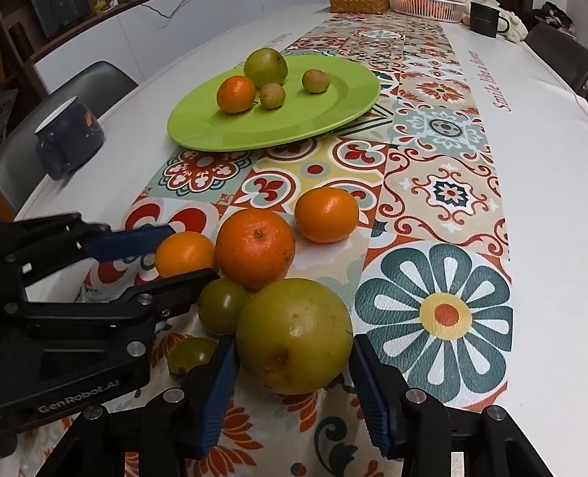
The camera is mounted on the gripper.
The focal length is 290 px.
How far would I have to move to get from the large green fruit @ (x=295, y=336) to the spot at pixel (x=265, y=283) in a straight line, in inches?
1.9
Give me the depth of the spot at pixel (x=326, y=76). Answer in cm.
25.9
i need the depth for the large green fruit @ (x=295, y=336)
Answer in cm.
9.5
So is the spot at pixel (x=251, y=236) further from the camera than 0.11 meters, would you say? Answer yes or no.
yes
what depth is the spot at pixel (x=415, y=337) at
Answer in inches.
4.9
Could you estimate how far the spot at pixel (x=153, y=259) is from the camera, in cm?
18.1
